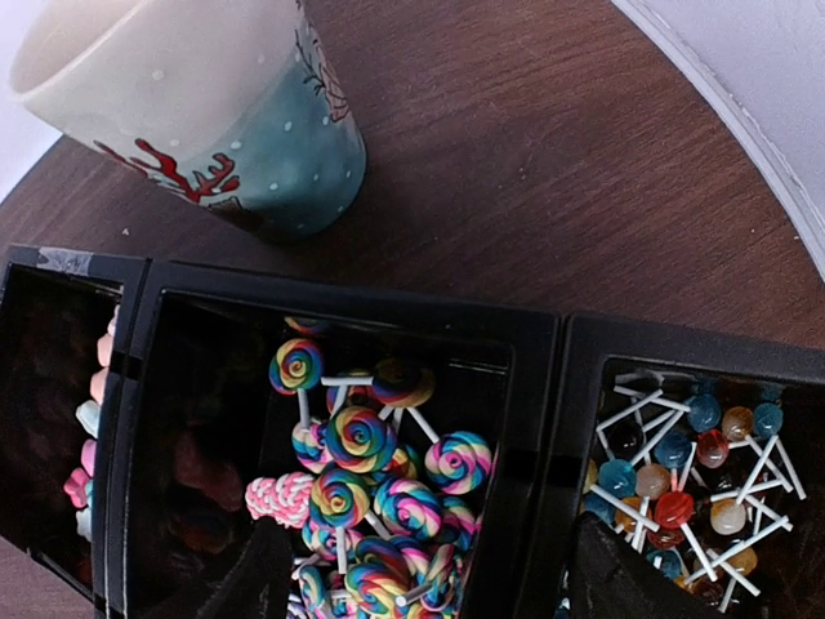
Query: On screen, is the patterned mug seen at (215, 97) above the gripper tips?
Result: Yes
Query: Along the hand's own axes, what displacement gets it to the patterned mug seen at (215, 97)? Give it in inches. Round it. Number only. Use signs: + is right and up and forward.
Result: (-2, 4, 2)
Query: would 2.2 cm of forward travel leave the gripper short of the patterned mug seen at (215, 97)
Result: Yes
